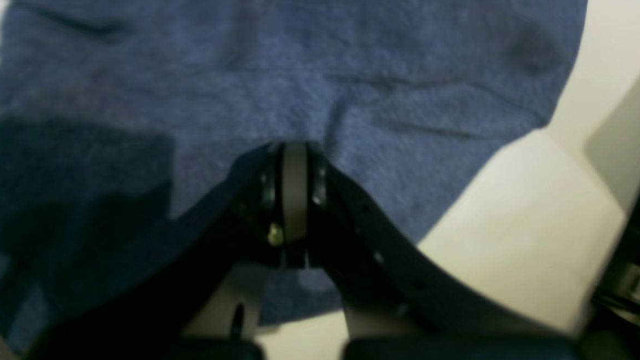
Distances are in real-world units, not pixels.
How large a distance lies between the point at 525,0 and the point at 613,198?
24.6cm

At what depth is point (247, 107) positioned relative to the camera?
0.109m

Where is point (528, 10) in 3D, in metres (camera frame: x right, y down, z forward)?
(0.104, -0.084, 0.147)

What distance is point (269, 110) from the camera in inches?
4.42

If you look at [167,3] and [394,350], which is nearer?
[394,350]

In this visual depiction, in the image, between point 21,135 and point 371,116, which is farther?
point 371,116

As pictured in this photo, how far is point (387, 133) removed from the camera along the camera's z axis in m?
0.134

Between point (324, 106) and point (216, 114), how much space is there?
0.136ft

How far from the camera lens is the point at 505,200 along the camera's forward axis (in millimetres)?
192

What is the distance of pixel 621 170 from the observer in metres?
0.267

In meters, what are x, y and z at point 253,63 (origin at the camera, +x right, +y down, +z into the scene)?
(-0.023, -0.041, 0.106)

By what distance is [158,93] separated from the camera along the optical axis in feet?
0.322

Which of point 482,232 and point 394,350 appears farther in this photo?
point 482,232

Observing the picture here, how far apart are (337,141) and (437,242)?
0.093 metres

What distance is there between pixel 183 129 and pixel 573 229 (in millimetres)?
312

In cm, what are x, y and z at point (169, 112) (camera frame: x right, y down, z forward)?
(-5.1, -2.3, 10.1)

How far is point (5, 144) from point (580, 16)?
26.1 cm

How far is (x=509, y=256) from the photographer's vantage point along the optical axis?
0.217 m

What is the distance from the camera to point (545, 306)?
28.2 cm

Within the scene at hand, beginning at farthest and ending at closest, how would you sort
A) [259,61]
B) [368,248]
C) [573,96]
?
[573,96] → [259,61] → [368,248]

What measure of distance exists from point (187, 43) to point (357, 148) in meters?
0.074

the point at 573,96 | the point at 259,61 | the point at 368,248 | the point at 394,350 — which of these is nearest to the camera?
the point at 394,350

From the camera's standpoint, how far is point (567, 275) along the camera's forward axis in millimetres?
284
